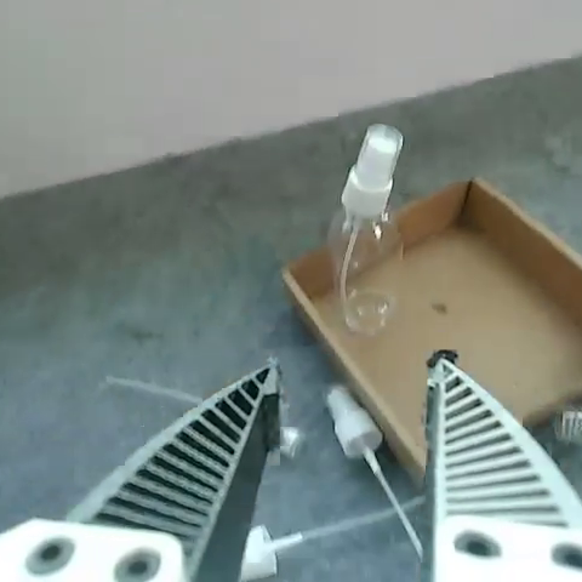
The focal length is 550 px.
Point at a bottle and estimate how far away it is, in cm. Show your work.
Location: (365, 241)
Endpoints: (330, 229), (398, 230)
Size in the image = √((398 - 330)² + (230 - 229)²) = 68 px
Physical size ≈ 3.8 cm
Depth = focal length · physical size / size in the image = 550 · 3.8 / 68 = 30.7 cm
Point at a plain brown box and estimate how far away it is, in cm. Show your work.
Location: (495, 290)
Endpoints: (348, 380), (573, 251)
Size in the image = √((573 - 348)² + (380 - 251)²) = 259 px
Physical size ≈ 15.5 cm
Depth = focal length · physical size / size in the image = 550 · 15.5 / 259 = 32.9 cm
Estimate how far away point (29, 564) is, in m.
0.072
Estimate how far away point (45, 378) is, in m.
0.369
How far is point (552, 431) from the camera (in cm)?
30.4
